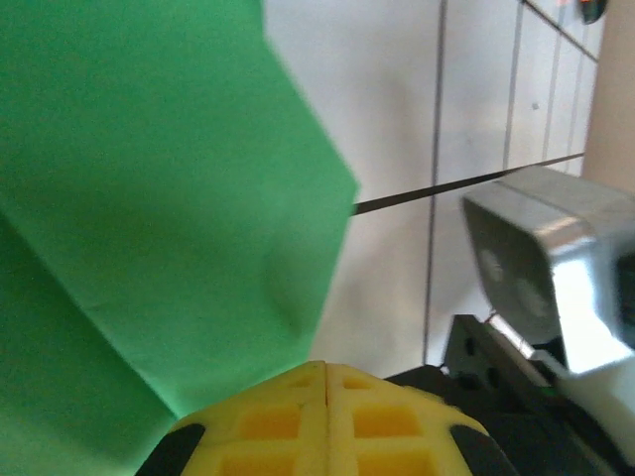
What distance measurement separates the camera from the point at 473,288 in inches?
9.38

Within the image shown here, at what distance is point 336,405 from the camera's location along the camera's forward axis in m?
0.07

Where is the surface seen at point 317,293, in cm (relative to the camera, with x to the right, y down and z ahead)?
(0.0, 1.7, 12.6)

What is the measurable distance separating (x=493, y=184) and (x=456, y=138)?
0.09 metres

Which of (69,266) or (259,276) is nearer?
(69,266)

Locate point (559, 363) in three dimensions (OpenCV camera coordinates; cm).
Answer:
(5.9, 3.0, 9.5)

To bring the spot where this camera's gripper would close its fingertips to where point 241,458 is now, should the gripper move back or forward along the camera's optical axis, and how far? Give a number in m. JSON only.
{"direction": "back", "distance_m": 0.035}

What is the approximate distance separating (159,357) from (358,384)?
0.143 ft

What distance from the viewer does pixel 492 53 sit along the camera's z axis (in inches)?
8.04

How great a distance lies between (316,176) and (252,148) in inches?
1.01

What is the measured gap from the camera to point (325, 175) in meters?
0.12

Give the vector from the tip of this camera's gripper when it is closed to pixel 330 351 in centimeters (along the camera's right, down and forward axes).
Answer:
(0.4, 0.5, 4.4)

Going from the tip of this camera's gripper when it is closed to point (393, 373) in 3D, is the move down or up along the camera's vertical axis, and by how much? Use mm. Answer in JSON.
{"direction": "down", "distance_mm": 26}

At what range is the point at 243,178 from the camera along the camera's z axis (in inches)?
3.76

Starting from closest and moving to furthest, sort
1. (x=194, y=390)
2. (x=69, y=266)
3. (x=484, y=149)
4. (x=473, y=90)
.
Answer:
(x=69, y=266), (x=194, y=390), (x=473, y=90), (x=484, y=149)

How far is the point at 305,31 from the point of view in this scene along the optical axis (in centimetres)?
10.5

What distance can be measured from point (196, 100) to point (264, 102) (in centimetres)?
2.0

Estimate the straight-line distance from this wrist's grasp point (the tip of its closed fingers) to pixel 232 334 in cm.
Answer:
2.6

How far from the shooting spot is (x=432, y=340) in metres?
0.20

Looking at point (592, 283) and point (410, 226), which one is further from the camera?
point (410, 226)

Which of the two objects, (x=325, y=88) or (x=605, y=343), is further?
(x=325, y=88)

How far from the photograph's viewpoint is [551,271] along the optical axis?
0.08 meters

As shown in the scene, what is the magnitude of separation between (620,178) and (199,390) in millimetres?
571

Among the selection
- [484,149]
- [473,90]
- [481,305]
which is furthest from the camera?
[481,305]

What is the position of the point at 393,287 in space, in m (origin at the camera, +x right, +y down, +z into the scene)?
(0.032, 0.019, 0.163)

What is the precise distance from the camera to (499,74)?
0.22 meters

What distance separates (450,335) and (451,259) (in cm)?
5.9
